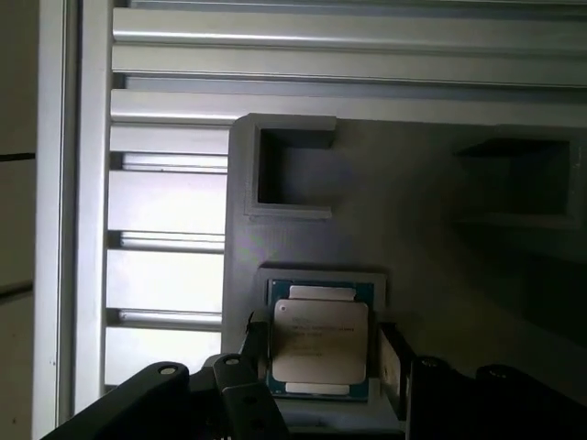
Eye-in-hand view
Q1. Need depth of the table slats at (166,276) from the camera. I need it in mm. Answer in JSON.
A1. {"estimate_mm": 182}

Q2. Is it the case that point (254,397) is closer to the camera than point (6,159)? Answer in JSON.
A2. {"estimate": true}

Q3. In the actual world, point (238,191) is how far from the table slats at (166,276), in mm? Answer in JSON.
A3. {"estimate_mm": 57}

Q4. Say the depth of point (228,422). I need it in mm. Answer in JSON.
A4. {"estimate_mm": 80}

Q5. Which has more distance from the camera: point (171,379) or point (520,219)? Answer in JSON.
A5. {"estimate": "point (520,219)"}

